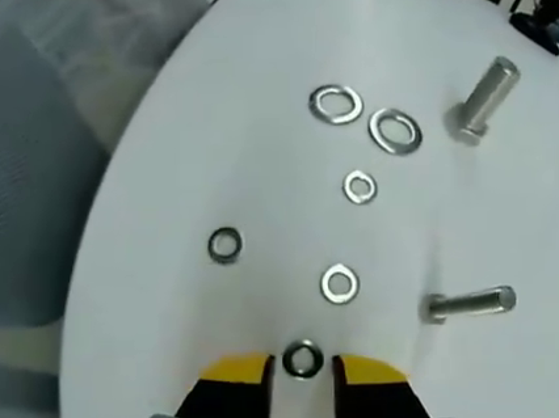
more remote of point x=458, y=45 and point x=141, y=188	Point x=458, y=45
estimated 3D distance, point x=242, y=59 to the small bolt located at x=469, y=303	0.21m
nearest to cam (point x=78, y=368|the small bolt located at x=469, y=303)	The small bolt located at x=469, y=303
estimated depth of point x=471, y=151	0.15m
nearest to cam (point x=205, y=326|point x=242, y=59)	Point x=205, y=326
